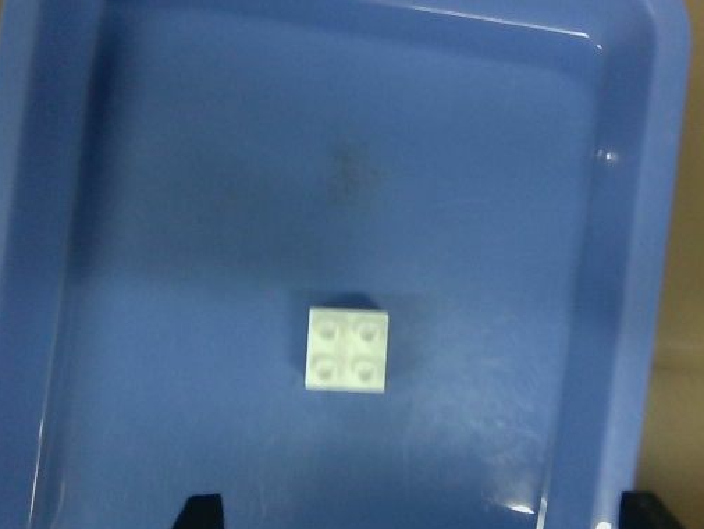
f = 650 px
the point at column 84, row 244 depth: 27.8 cm
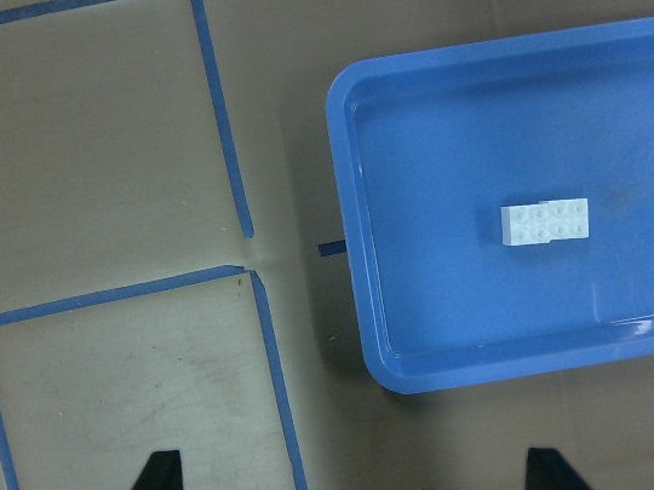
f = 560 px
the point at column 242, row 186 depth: 46.8 cm
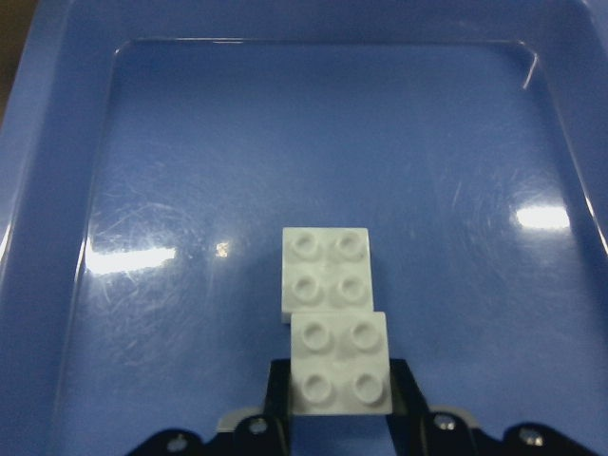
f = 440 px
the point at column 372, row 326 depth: 14.5 cm
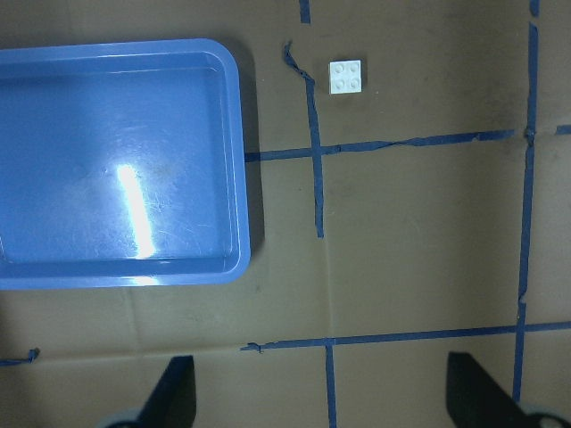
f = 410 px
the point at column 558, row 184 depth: 47.1 cm
